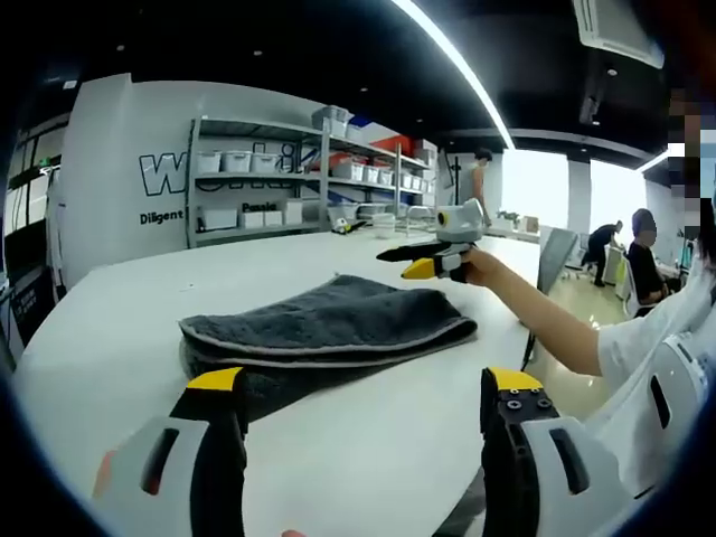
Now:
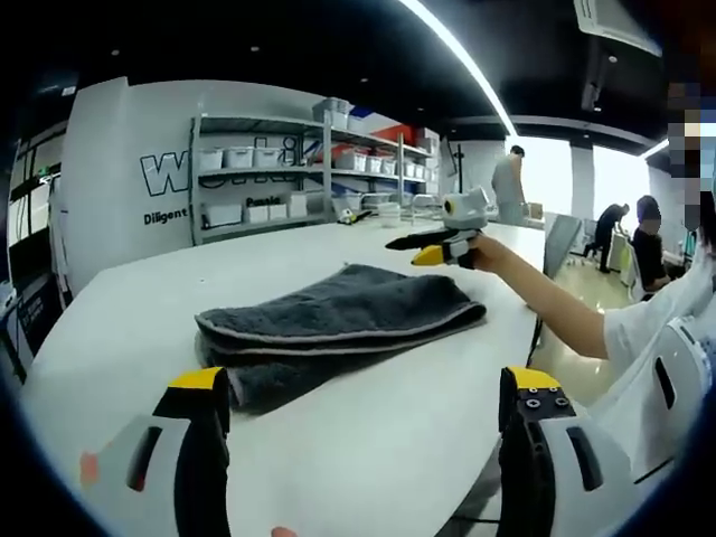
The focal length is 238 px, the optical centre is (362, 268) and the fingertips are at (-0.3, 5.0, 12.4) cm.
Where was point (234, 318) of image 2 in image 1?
[217, 327]
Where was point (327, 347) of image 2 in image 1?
[309, 360]
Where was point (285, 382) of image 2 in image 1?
[265, 393]
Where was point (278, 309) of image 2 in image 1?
[261, 319]
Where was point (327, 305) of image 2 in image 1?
[312, 317]
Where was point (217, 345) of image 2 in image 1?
[199, 352]
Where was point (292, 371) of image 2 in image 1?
[272, 383]
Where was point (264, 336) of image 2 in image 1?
[246, 346]
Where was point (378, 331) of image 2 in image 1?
[364, 345]
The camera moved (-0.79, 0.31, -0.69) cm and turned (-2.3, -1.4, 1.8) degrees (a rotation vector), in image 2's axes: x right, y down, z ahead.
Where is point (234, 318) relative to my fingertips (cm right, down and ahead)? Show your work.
Match in image 1: (217, 327)
Lens distortion: too large to triangulate
Depth ≈ 19.9 cm
Right of the camera ≈ -12.2 cm
Down from the camera ≈ 4.8 cm
From the fingertips = (right, down, depth) − fingertips = (-12.2, 4.8, 19.9) − (-0.3, 5.0, 12.4) = (-11.9, -0.2, 7.5) cm
Would closing now pinch that exact spot? no
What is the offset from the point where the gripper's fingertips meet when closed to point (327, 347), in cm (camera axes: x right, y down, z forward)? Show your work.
Match in image 1: (309, 360)
Lens distortion: small
Corrected for the turn = (309, 360) rotated by (2.3, 1.4, -1.8) degrees = (319, 350)
Parallax in x = 319 − 327 = -8 px, too small to triangulate
Depth ≈ 21.5 cm
Right of the camera ≈ -3.4 cm
Down from the camera ≈ 7.5 cm
From the fingertips = (right, down, depth) − fingertips = (-3.4, 7.5, 21.5) − (-0.3, 5.0, 12.4) = (-3.1, 2.5, 9.1) cm
Would closing now pinch that exact spot? no
